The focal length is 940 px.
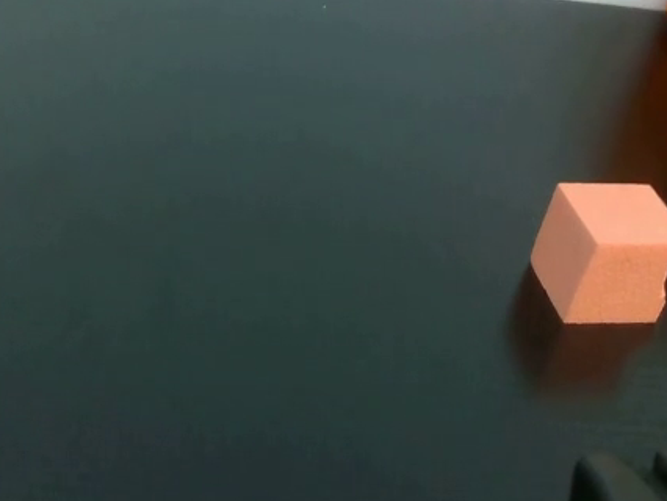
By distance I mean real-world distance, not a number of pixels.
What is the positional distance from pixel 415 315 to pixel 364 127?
0.135m

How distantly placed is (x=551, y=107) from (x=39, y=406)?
1.031 ft

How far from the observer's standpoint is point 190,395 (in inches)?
11.78

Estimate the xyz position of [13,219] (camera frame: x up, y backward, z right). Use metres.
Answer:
(0.012, -0.359, -0.123)

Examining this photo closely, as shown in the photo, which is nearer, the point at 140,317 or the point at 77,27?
the point at 140,317

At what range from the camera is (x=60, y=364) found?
0.302 metres

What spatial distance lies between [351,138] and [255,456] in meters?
0.200

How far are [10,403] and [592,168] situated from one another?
28.7 centimetres

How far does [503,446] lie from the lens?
300 millimetres

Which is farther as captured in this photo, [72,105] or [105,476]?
[72,105]

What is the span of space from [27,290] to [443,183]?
0.187 m

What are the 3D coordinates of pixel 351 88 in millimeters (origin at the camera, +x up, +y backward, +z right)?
(82, -482, 9)

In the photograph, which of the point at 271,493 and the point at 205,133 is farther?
the point at 205,133

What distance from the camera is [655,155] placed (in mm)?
466

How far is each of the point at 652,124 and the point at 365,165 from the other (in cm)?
16.2

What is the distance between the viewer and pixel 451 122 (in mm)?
467

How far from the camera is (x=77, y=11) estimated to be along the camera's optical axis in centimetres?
51.2

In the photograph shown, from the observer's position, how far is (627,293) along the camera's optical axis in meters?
0.352

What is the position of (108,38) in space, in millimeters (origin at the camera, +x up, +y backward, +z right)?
(111, -492, -117)

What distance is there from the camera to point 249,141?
429 mm

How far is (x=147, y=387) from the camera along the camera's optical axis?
0.299m
